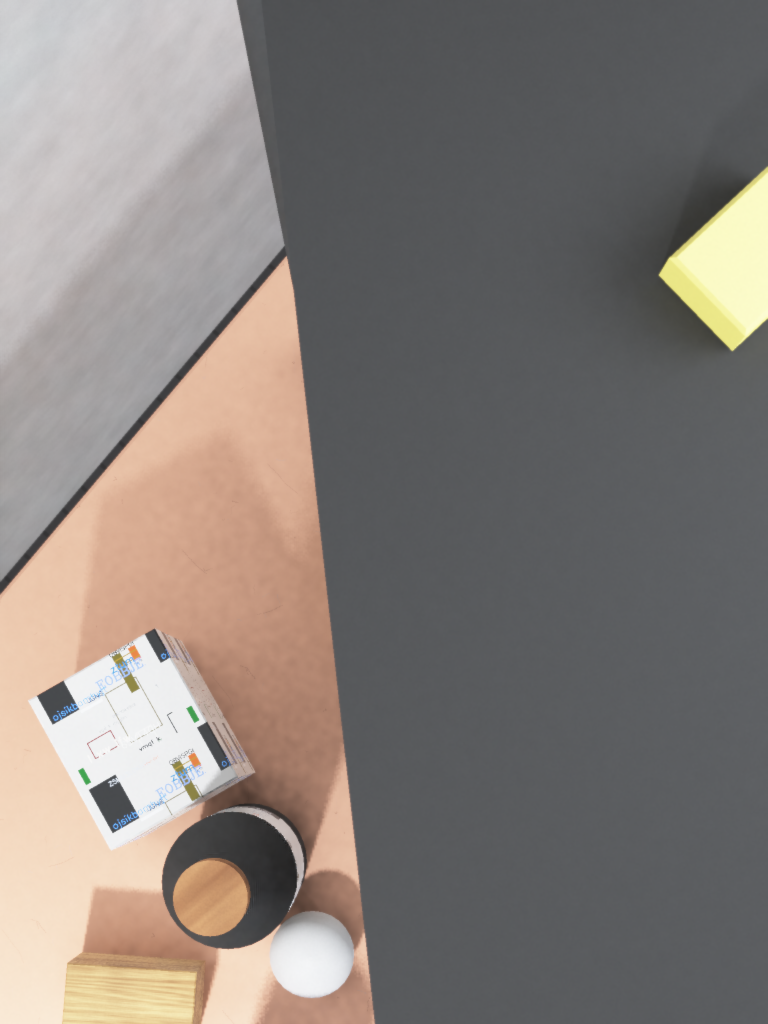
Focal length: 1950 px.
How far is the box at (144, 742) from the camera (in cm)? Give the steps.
Actual size ≈ 8.0 cm
Endpoints: (98, 660), (184, 812)
Apparent size = √((184 − 98)² + (812 − 660)²) = 175 px
Distance from the camera = focal length × actual size ÷ apparent size = 1950 × 8.0 ÷ 175 = 89.1 cm
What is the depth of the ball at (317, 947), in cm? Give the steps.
Actual size ≈ 4.2 cm
Endpoints: (281, 984), (341, 924)
Apparent size = √((341 − 281)² + (984 − 924)²) = 85 px
Distance from the camera = focal length × actual size ÷ apparent size = 1950 × 4.2 ÷ 85 = 96.4 cm
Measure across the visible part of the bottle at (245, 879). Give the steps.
Actual size ≈ 5.9 cm
Endpoints: (173, 844), (292, 903)
Apparent size = √((292 − 173)² + (903 − 844)²) = 133 px
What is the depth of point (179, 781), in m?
0.893
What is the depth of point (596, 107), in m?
0.479
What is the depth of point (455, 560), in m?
0.466
